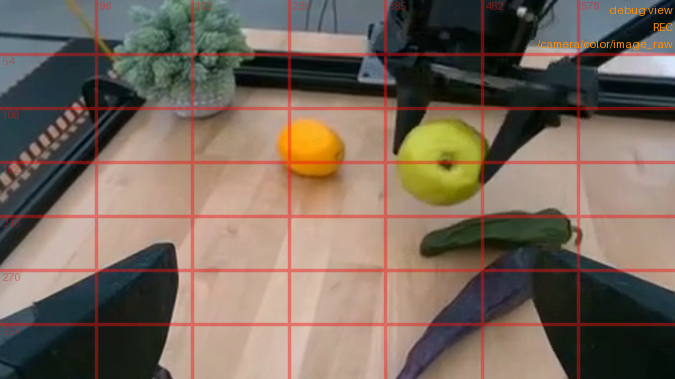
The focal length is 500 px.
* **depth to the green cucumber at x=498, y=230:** 44.0 cm
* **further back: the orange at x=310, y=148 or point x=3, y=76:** point x=3, y=76
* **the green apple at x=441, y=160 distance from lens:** 40.4 cm
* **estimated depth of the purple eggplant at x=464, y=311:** 38.5 cm
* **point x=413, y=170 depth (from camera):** 40.8 cm
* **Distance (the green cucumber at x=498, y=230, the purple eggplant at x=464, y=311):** 9.0 cm
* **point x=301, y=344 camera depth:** 38.7 cm
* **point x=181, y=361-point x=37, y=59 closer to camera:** point x=181, y=361
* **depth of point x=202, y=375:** 36.7 cm
